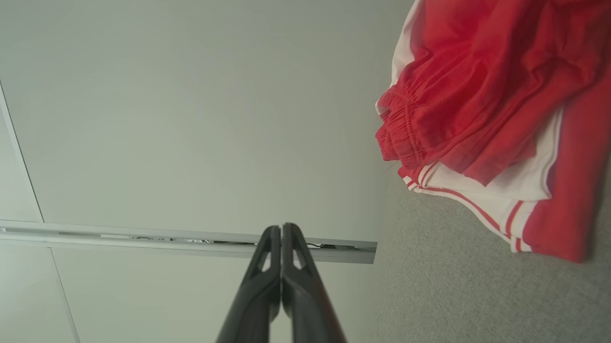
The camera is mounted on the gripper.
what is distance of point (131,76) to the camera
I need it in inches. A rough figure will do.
About 20in
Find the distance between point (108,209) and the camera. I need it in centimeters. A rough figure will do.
About 59cm
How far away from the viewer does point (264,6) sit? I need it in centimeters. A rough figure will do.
About 50cm
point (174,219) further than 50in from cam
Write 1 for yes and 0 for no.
0
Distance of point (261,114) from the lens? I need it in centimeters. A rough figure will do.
About 54cm
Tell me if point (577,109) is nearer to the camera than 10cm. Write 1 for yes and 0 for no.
0
